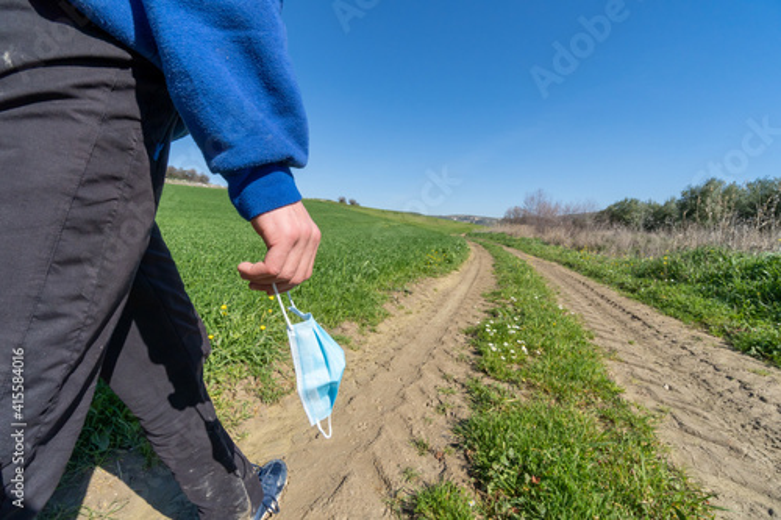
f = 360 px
Q1. Work out how far the blue surgical face mask at (314, 366) is from the spot at pixel (206, 75).
A. 30.5 cm
B. 63.1 cm
A1. A

Q2. Work out how far the spot at pixel (77, 53) is from the spot at pixel (85, 245).
A. 15.3 cm
B. 7.3 cm
C. 67.9 cm
D. 32.3 cm
A2. A

Q3. Estimate depth: the blue surgical face mask at (314, 366).
A. 22.3 cm
B. 41.0 cm
A3. B

Q4. Where along the depth axis is the spot at pixel (64, 116), counting from the camera?
A. 13.4 cm
B. 129.8 cm
C. 60.8 cm
D. 28.5 cm
A4. D

